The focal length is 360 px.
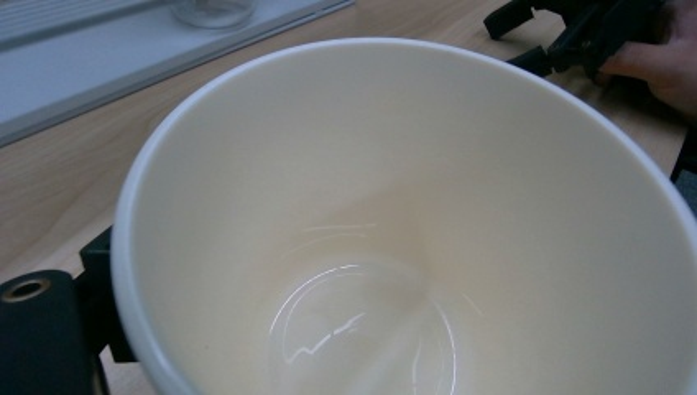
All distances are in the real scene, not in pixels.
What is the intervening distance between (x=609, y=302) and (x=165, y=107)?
0.869 ft

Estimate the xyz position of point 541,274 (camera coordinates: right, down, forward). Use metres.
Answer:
(0.056, 0.022, 0.104)

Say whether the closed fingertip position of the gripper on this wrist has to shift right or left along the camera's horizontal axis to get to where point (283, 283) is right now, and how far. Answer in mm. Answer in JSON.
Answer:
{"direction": "left", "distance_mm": 36}

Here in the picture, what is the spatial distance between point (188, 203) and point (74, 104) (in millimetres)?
209

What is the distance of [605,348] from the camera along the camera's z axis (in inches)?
3.15

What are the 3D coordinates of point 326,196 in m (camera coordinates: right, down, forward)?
(-0.009, 0.000, 0.137)

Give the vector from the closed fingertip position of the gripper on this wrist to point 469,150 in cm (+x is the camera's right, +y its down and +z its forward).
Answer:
(2.9, -1.7, 0.4)

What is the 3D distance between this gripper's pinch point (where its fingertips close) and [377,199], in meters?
0.033

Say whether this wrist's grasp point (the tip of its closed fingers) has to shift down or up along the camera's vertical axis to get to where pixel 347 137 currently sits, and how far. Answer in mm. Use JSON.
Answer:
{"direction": "up", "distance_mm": 22}

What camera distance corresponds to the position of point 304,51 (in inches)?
3.74

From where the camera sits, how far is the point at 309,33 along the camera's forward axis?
0.330 m

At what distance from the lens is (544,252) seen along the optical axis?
102 mm

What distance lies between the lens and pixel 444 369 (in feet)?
0.419

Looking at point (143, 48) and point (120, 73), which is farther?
point (143, 48)

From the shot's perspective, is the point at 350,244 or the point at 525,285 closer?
the point at 525,285

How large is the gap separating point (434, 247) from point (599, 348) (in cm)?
7.1

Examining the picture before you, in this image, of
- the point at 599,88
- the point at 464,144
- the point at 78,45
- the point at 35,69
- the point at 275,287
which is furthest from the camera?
the point at 599,88

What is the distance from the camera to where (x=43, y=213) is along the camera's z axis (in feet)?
0.613

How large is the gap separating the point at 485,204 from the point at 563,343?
47 millimetres

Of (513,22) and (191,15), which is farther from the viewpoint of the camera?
(513,22)

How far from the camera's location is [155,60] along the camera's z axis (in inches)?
10.07

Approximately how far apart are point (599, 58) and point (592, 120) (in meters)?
0.228

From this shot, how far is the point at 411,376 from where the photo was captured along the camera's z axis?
0.413 ft

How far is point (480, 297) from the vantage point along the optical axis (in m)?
0.133

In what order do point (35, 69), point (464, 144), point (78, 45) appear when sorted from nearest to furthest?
point (464, 144) < point (35, 69) < point (78, 45)

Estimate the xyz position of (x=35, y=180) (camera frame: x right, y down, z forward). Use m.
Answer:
(-0.177, -0.010, 0.200)
